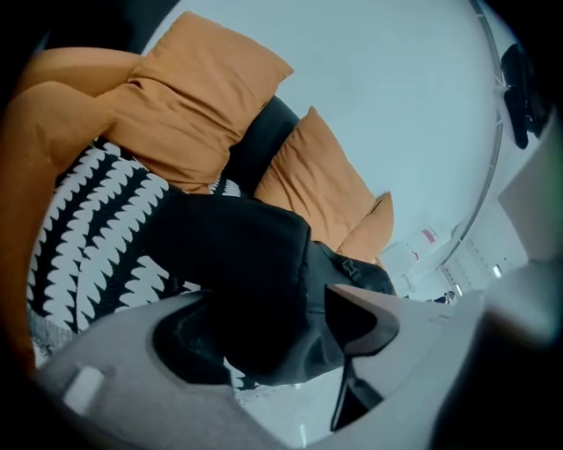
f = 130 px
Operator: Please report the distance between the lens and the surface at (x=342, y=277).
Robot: Around 300 mm.
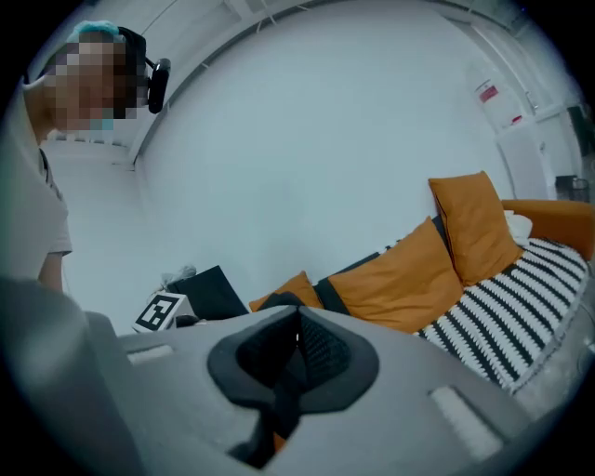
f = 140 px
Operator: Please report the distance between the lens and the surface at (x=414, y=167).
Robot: Around 549 mm.
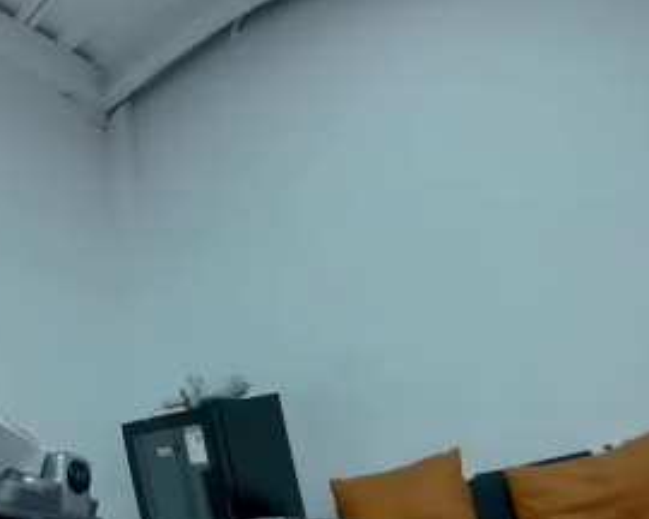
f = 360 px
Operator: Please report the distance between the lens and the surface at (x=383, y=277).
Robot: Around 1197 mm.
